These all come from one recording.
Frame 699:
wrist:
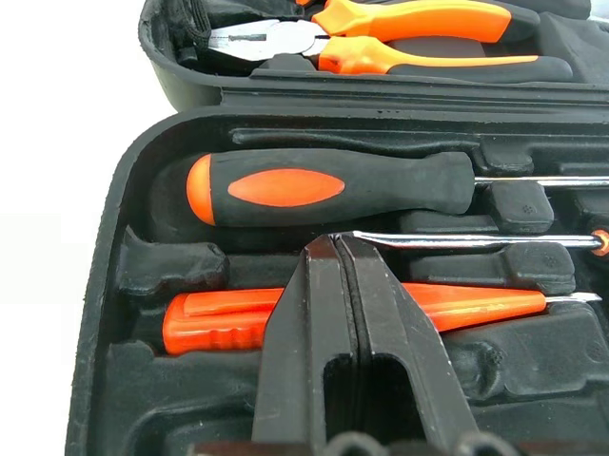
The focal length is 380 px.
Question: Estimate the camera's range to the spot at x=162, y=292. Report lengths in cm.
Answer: 9.7

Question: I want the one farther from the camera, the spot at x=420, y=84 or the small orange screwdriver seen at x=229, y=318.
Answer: spot at x=420, y=84

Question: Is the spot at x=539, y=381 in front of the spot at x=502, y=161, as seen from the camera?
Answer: yes

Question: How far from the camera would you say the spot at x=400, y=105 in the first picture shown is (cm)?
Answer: 12.7

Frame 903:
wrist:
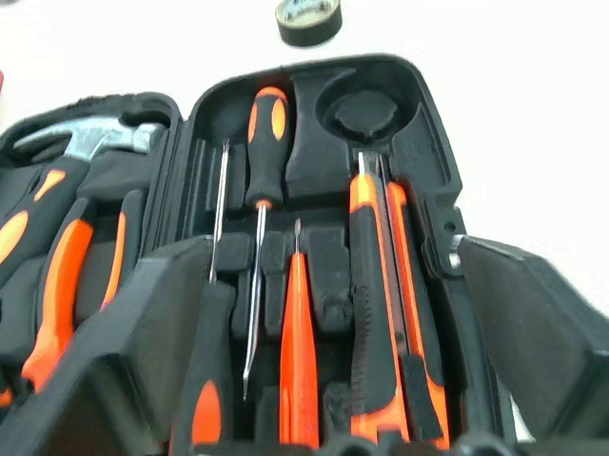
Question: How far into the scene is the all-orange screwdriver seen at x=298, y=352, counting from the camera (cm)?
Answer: 14.8

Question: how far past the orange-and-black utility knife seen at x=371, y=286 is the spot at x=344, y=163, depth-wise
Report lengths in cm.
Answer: 4.6

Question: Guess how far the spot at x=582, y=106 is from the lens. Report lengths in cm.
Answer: 21.0

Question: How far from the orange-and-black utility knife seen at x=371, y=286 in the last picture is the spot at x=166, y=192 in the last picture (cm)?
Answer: 11.8

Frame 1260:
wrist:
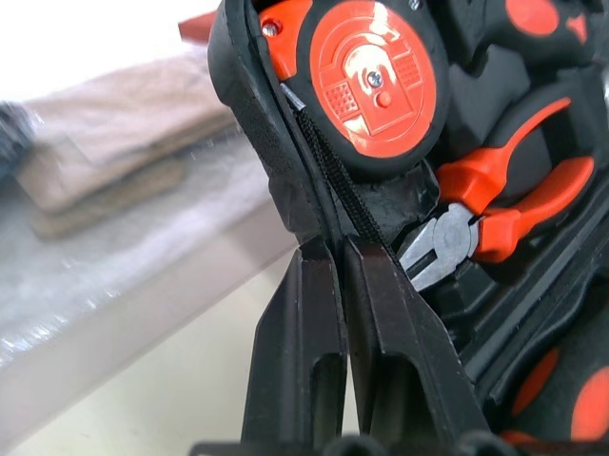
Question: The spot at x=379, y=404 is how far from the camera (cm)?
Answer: 6.5

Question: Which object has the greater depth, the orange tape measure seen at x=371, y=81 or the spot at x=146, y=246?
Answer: spot at x=146, y=246

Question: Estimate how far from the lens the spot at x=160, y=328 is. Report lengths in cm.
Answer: 17.1

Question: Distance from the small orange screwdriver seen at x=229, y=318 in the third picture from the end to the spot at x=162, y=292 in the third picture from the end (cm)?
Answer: 1.9

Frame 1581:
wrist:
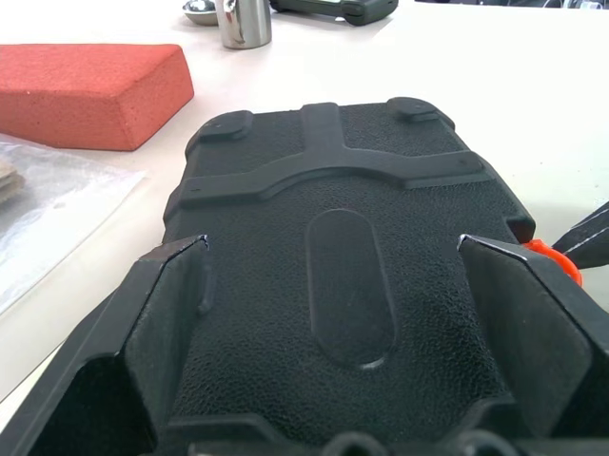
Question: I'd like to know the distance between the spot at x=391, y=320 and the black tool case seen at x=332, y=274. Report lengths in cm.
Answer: 2.4

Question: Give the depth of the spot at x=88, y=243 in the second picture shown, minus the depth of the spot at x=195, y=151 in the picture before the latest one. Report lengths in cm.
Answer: -5.7

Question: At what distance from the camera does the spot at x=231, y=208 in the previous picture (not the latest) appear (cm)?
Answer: 23.2

